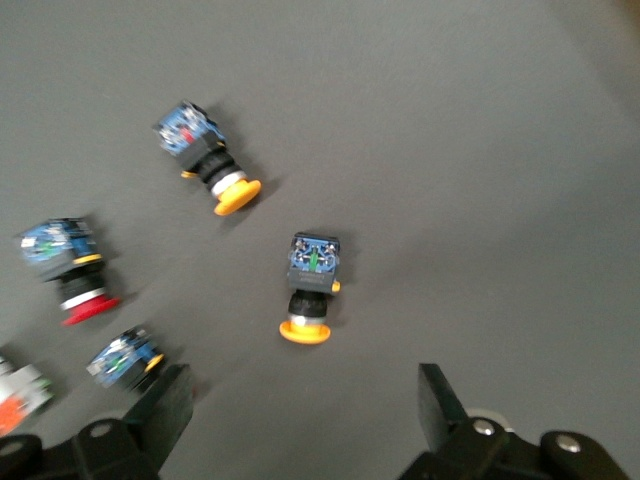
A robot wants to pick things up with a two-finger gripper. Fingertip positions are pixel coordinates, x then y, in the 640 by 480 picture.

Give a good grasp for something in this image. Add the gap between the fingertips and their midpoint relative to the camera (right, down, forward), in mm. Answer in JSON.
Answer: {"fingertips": [[277, 278], [353, 287]], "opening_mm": 60, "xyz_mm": [-6, 32, 302]}

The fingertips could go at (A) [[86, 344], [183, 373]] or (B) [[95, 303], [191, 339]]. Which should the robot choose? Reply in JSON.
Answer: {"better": "A", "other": "slips"}

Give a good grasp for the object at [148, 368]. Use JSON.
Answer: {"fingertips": [[95, 330], [172, 384]]}

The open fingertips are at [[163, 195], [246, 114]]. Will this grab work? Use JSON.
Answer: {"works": true}

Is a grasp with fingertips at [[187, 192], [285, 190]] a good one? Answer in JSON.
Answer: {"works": true}

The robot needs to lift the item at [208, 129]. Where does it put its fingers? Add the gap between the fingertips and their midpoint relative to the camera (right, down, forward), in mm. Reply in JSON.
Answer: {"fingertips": [[159, 154], [275, 171]], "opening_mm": 89, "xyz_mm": [-79, -59, 290]}

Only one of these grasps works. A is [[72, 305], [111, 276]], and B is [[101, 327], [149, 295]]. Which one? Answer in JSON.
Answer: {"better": "A", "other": "slips"}

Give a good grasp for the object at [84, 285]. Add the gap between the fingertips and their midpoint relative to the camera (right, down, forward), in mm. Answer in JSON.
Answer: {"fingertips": [[53, 282], [111, 247]], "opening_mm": 58, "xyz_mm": [-192, 19, 306]}

